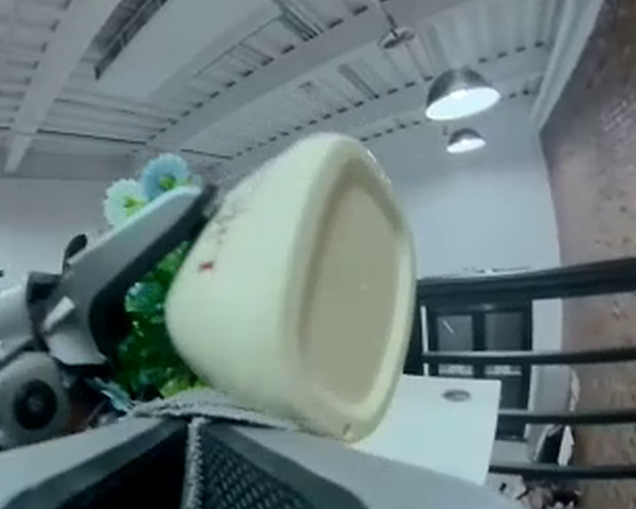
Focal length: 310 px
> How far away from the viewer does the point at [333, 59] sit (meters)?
2.539 meters
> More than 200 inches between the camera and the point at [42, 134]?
no
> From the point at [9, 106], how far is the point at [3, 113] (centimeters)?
15.2 centimeters
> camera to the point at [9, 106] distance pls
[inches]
71.2 inches
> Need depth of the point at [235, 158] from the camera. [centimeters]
518.0 centimeters
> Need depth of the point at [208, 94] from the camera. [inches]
120.5 inches
